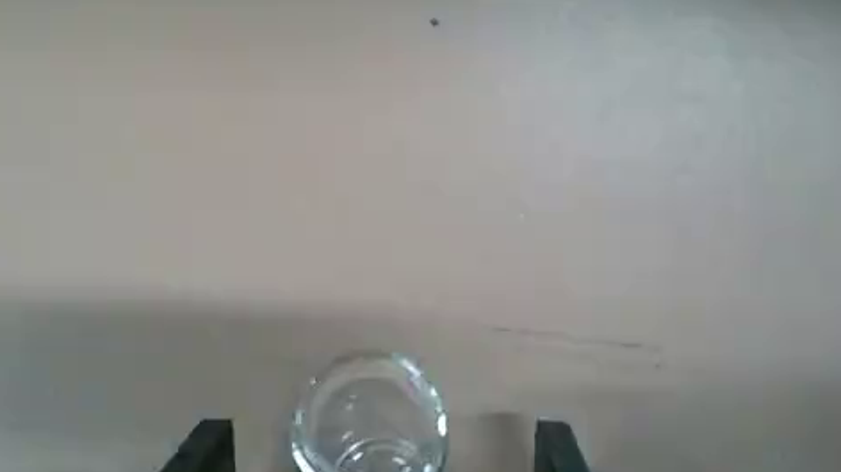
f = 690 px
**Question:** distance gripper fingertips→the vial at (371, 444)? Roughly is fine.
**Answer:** The Euclidean distance from the gripper fingertips to the vial at (371, 444) is 48mm.

